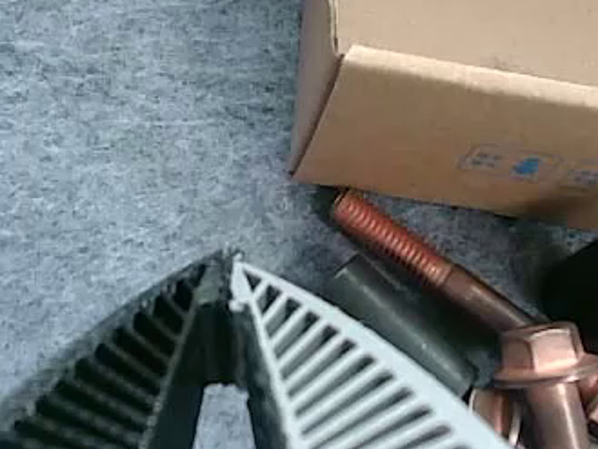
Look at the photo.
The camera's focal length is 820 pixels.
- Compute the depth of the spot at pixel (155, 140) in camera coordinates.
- Looks like 187 mm.
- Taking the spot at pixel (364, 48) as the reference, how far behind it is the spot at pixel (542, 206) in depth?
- Estimated 45 mm.
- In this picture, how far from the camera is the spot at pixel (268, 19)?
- It's roughly 206 mm from the lens.
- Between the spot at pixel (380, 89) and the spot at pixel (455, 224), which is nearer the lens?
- It looks like the spot at pixel (380, 89) is nearer.
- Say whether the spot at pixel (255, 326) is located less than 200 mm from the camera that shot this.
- yes
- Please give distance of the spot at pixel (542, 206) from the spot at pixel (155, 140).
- Just about 90 mm.
